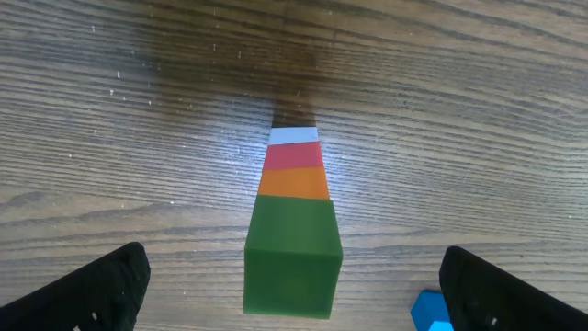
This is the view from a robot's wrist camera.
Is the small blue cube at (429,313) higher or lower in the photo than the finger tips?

lower

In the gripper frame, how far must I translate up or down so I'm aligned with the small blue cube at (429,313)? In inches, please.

down by 4.7 in

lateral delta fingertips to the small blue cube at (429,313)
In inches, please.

right by 3.8 in

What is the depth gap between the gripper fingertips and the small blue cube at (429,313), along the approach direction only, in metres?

0.069 m

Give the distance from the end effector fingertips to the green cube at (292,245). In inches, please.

0.8 in

